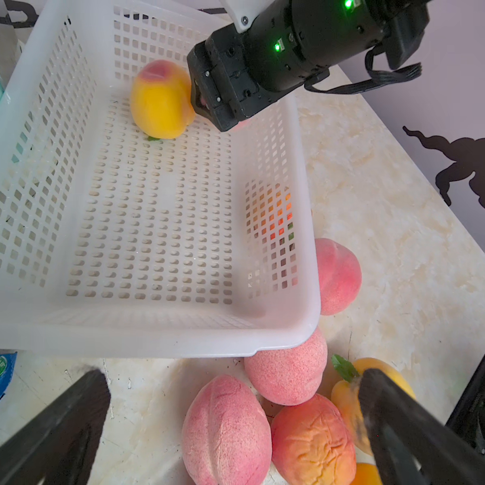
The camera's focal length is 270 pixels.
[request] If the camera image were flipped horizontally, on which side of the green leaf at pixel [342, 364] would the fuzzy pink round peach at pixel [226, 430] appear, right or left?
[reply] Right.
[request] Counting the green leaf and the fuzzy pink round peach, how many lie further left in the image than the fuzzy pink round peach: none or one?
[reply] None.
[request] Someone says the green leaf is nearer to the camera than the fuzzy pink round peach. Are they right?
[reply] No.
